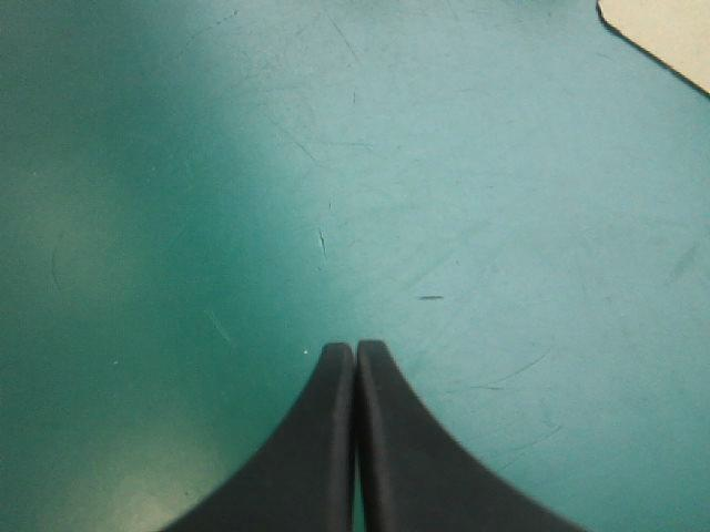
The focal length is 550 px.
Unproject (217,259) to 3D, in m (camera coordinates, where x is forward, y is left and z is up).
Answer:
(0.229, 0.055, -0.009)

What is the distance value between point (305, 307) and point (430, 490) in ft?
0.51

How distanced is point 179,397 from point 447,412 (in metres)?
0.10

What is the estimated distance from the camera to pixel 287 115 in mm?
248

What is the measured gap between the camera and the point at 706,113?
0.766 ft

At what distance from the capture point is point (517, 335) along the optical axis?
0.21 meters

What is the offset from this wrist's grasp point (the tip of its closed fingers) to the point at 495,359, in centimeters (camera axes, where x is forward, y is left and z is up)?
(8.8, -5.3, -1.4)

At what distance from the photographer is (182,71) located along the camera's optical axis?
260mm

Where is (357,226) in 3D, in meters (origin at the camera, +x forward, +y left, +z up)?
(0.229, -0.003, 0.005)

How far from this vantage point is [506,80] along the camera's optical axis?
24.6 cm

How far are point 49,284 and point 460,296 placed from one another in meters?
0.17

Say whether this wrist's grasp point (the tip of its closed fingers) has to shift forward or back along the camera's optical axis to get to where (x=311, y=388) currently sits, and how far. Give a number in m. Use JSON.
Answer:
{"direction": "back", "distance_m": 0.025}

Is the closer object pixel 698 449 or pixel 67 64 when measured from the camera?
pixel 698 449

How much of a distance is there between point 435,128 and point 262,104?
0.260 feet

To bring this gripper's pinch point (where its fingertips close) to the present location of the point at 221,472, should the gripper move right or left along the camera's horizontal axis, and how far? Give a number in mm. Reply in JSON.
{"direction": "left", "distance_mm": 49}

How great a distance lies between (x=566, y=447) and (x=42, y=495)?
191 millimetres

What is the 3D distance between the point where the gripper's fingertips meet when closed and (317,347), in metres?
0.10

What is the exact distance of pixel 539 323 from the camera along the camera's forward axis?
211 mm

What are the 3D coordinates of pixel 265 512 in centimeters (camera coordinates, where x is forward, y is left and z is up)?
(6.2, 0.9, -3.1)

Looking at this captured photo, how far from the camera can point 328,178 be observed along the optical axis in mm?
237

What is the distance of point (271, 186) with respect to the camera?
9.36 inches

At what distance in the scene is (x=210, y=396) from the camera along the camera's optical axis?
21.1 cm

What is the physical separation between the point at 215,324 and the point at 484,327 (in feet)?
0.35
